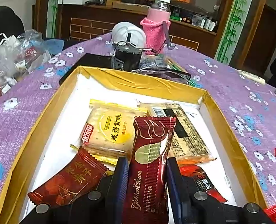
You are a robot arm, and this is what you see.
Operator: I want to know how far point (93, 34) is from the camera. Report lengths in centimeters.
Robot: Approximately 118.4 centimeters.
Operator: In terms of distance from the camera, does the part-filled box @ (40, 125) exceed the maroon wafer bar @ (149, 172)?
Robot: yes
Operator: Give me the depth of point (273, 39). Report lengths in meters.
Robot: Roughly 3.396 meters.
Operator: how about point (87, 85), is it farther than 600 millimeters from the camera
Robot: no
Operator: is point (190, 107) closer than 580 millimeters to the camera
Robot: yes
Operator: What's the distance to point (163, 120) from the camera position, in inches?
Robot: Roughly 5.4 inches.
